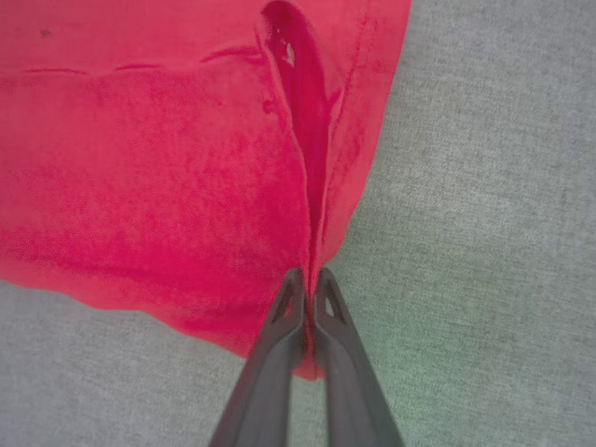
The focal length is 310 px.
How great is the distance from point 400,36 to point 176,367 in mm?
166

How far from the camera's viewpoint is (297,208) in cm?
11.7

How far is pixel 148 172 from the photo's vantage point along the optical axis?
127 mm

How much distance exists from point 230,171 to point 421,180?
0.254 feet

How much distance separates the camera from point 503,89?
4.82 inches

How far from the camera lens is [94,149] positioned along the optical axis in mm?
129

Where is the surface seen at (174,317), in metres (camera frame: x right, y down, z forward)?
(-0.049, 0.038, 0.123)

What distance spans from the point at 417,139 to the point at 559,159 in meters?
0.058

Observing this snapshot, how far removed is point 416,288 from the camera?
0.392 feet

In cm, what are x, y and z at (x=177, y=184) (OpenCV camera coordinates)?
(-4.9, -1.6, 12.6)

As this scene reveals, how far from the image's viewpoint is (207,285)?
123 mm

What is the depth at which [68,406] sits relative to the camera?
5.32 inches

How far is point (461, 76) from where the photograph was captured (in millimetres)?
124

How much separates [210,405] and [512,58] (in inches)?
7.58

